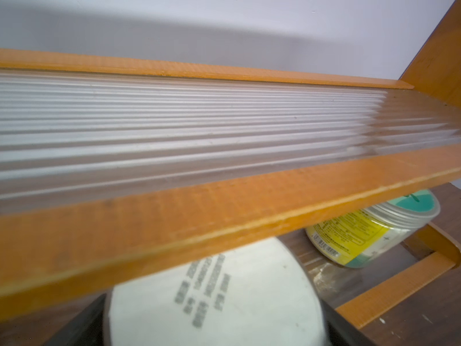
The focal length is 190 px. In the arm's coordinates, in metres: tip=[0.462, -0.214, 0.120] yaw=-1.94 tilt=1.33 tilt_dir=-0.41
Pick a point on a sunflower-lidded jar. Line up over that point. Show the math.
Sunflower-lidded jar: pixel (364, 240)
Going straight down, the gripper lands at: (206, 295)
Error right in the picture ≈ 0.161 m
Error up in the picture ≈ 0.071 m
Picture right, in the arm's axes = (cos(yaw), sin(yaw)) = (cos(-1.94), sin(-1.94)) = (-0.361, -0.933)
Picture up, in the arm's axes = (-sin(yaw), cos(yaw)) = (0.933, -0.361)
Move = error right × picture right + error up × picture up = 0.161 × (-0.361, -0.933) + 0.071 × (0.933, -0.361) = (0.008, -0.176) m
Goal = tip + move = (0.462, -0.214) + (0.008, -0.176) = (0.470, -0.390) m
Length of the move = √(0.008² + (-0.176)²) = 0.176 m
Lined up before the move (within 0.02 m)? 0.176 ≥ 0.02, so no
